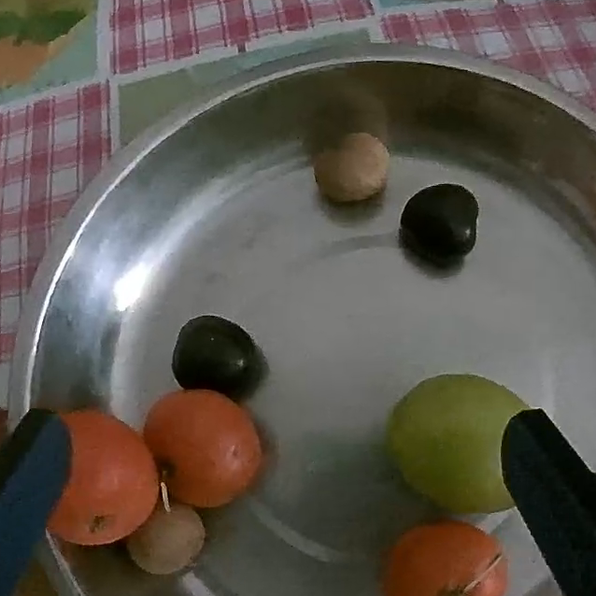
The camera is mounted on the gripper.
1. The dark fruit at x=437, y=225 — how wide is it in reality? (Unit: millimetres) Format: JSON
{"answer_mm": 25}
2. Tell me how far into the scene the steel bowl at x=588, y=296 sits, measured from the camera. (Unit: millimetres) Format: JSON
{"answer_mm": 178}
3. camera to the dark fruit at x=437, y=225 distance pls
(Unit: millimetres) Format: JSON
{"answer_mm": 182}
